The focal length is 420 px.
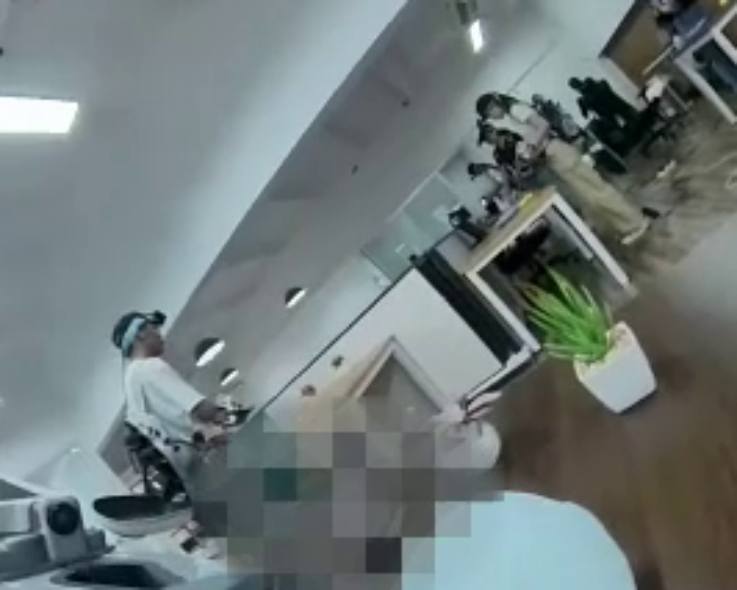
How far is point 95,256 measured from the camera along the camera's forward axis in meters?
3.515

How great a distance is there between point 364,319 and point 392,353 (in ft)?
1.016

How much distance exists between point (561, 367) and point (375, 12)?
2.652m

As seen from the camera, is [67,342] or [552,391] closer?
[552,391]

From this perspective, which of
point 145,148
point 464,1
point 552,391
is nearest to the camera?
point 552,391

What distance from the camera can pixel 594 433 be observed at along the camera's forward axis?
326mm

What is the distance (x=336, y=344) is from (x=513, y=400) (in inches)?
99.39

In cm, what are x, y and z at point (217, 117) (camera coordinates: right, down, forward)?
(-105.3, -133.5, 287.7)

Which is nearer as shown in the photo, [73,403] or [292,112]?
[292,112]

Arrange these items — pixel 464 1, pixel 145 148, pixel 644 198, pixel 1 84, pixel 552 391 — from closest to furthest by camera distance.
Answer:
pixel 552 391 < pixel 1 84 < pixel 145 148 < pixel 644 198 < pixel 464 1

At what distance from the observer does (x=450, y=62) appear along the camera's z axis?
15.327ft

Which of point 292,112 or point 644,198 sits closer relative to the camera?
point 292,112

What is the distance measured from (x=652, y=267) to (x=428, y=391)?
1598mm

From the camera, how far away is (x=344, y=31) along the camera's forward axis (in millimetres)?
2498

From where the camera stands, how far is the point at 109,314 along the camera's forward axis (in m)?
3.678

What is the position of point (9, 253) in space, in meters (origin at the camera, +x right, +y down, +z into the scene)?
(-3.085, -0.493, 2.854)

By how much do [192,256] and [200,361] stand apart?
2.290 metres

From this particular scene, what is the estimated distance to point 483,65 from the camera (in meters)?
5.069

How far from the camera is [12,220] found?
2.673 m

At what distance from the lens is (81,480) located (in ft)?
13.452

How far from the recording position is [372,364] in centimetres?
238.9

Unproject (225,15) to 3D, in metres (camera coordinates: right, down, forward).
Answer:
(-0.915, -2.033, 2.654)

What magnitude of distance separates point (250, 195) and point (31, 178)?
1.761m
